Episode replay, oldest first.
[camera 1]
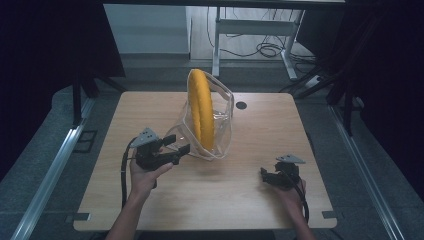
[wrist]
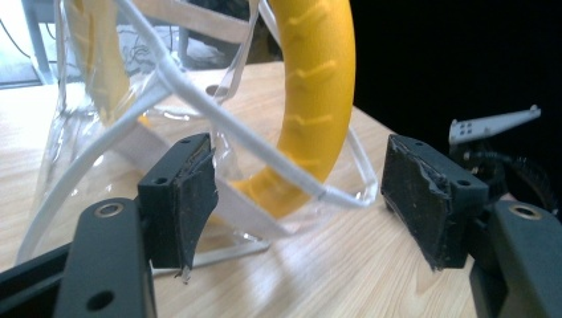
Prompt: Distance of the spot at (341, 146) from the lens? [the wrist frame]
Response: Around 17.4 cm.

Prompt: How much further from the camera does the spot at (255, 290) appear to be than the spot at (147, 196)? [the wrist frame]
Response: Just about 18.0 cm.

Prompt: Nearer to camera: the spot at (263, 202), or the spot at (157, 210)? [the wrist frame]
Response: The spot at (157, 210), I think.

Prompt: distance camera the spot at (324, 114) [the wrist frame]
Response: Its depth is about 15.7 cm.

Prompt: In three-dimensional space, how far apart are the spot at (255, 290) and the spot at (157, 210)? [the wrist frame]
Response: Somewhere around 20.7 cm.

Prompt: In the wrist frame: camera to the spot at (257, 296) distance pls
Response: The spot at (257, 296) sits about 25.2 cm away.

